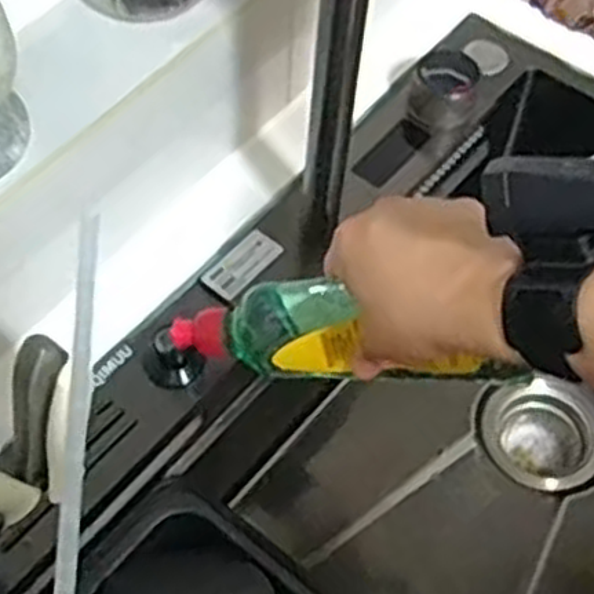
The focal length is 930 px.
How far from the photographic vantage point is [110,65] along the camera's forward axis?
2.160 feet

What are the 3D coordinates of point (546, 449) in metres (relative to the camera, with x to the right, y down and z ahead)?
(0.233, 0.144, 0.880)

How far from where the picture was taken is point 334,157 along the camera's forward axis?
0.626 metres

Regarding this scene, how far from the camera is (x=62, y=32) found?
2.100ft

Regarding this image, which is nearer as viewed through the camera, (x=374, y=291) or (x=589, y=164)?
(x=589, y=164)

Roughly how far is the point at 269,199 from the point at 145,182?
0.096 metres

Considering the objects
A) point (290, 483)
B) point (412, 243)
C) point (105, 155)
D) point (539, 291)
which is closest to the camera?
point (539, 291)

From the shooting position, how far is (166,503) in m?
0.625

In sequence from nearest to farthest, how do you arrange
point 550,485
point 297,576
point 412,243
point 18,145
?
1. point 412,243
2. point 18,145
3. point 297,576
4. point 550,485

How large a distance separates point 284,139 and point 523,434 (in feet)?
1.244

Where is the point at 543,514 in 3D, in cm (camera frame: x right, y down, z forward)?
(21.0, 18.6, 79.9)

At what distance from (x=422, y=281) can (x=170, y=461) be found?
25.0cm

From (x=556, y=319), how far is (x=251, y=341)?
0.712 feet

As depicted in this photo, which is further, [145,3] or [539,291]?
[145,3]

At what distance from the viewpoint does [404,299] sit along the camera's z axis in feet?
1.573

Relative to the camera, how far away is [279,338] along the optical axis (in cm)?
59.0

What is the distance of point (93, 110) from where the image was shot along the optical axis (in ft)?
2.170

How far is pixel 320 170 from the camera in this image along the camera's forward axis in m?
0.635

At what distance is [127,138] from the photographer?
67.8cm

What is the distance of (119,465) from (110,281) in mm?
136

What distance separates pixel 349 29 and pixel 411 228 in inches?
5.14

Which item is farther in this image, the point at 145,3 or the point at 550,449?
the point at 550,449

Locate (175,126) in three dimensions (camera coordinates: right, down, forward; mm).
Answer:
(-90, -126, 689)
